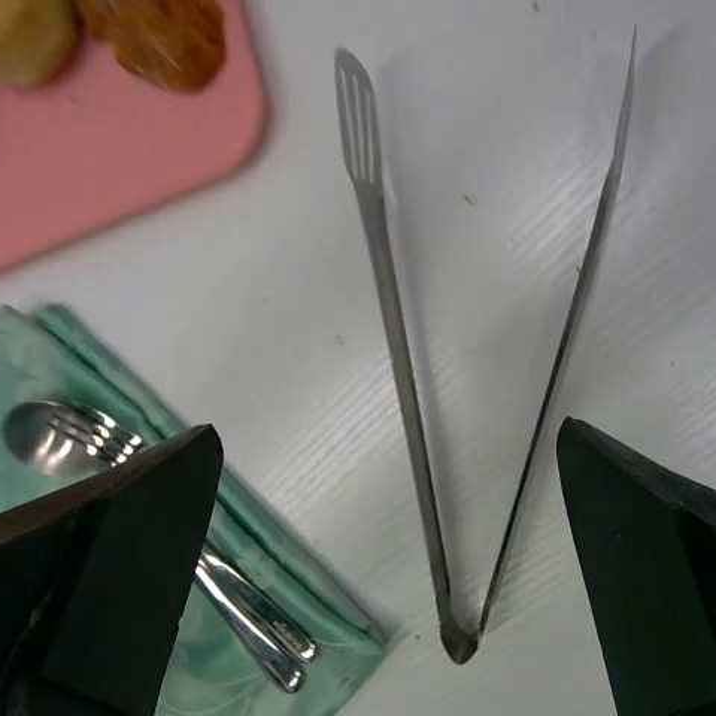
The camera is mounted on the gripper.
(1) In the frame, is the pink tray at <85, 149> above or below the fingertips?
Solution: above
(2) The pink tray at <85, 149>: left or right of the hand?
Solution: left
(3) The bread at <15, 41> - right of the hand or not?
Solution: nope
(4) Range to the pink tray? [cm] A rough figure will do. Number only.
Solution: 32
